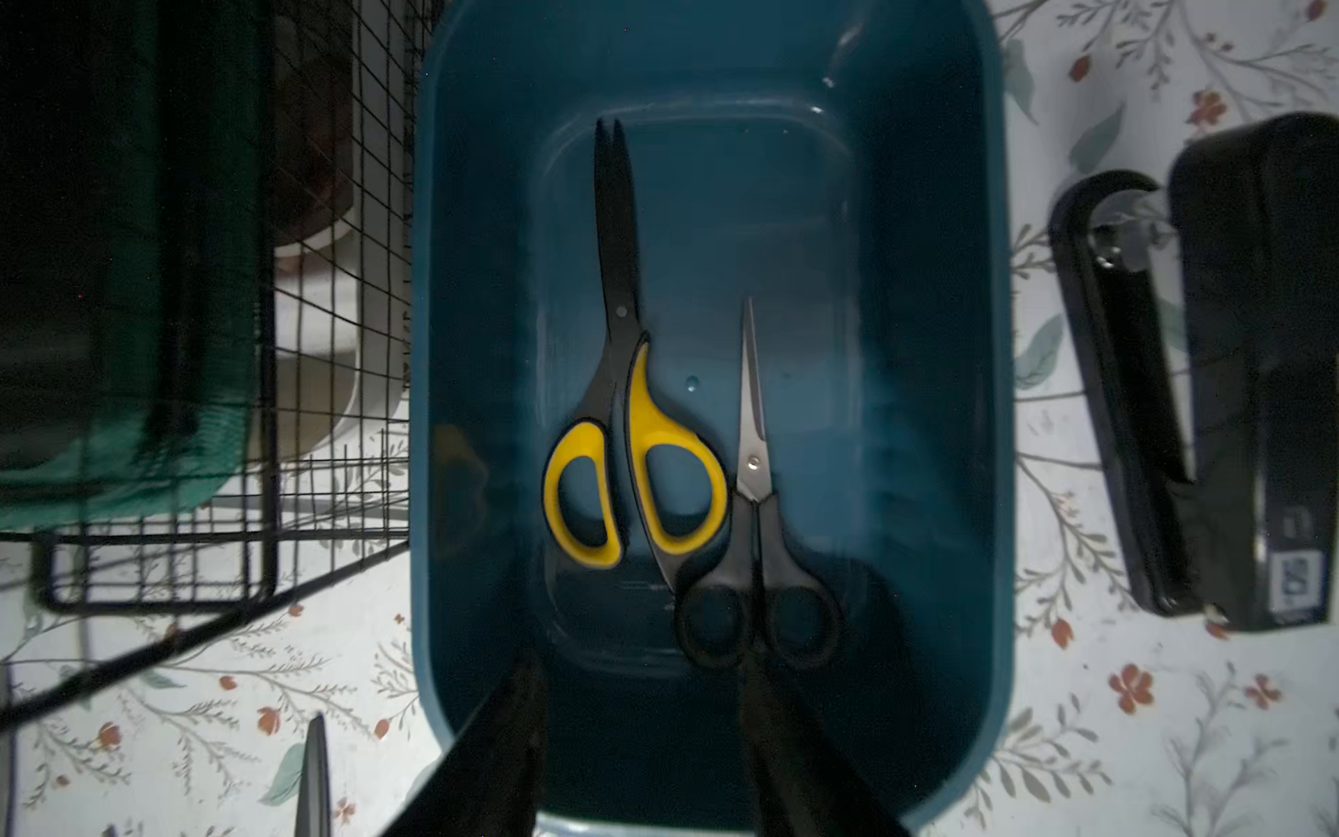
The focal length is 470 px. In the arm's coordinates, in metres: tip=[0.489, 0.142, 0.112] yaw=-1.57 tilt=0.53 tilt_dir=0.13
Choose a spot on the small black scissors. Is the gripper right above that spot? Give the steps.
Small black scissors: at (753, 550)
Where the gripper would land: (681, 565)
Error right in the picture ≈ 0.029 m
Error up in the picture ≈ 0.006 m
Picture right, in the arm's axes = (cos(yaw), sin(yaw)) = (cos(-1.57), sin(-1.57)) = (0.001, -1.000)
Picture up, in the arm's axes = (-sin(yaw), cos(yaw)) = (1.000, 0.001)
Move = error right * picture right + error up * picture up = 0.029 * (0.001, -1.000) + 0.006 * (1.000, 0.001) = (0.006, -0.029) m
Goal = tip + move = (0.489, 0.142) + (0.006, -0.029) = (0.495, 0.113) m
Length of the move = sqrt(0.006^2 + (-0.029)^2) = 0.030 m
Lined up (within 0.02 m)? 0.030 >= 0.02, so no
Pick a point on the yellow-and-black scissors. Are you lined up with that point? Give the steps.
Yellow-and-black scissors: at (630, 434)
Where the gripper would land: (681, 565)
Error right in the picture ≈ -0.020 m
Error up in the picture ≈ 0.049 m
Picture right, in the arm's axes = (cos(yaw), sin(yaw)) = (cos(-1.57), sin(-1.57)) = (0.001, -1.000)
Picture up, in the arm's axes = (-sin(yaw), cos(yaw)) = (1.000, 0.001)
Move = error right * picture right + error up * picture up = -0.020 * (0.001, -1.000) + 0.049 * (1.000, 0.001) = (0.049, 0.020) m
Goal = tip + move = (0.489, 0.142) + (0.049, 0.020) = (0.538, 0.162) m
Length of the move = sqrt(0.049^2 + 0.020^2) = 0.053 m
Lined up (within 0.02 m)? 0.053 >= 0.02, so no
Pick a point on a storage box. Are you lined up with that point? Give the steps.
Storage box: at (934, 363)
Where the gripper would land: (681, 565)
Error right in the picture ≈ 0.084 m
Error up in the picture ≈ 0.071 m
Picture right, in the arm's axes = (cos(yaw), sin(yaw)) = (cos(-1.57), sin(-1.57)) = (0.001, -1.000)
Picture up, in the arm's axes = (-sin(yaw), cos(yaw)) = (1.000, 0.001)
Move = error right * picture right + error up * picture up = 0.084 * (0.001, -1.000) + 0.071 * (1.000, 0.001) = (0.071, -0.084) m
Goal = tip + move = (0.489, 0.142) + (0.071, -0.084) = (0.560, 0.058) m
Length of the move = sqrt(0.071^2 + (-0.084)^2) = 0.110 m
Lined up (within 0.02 m)? 0.110 >= 0.02, so no
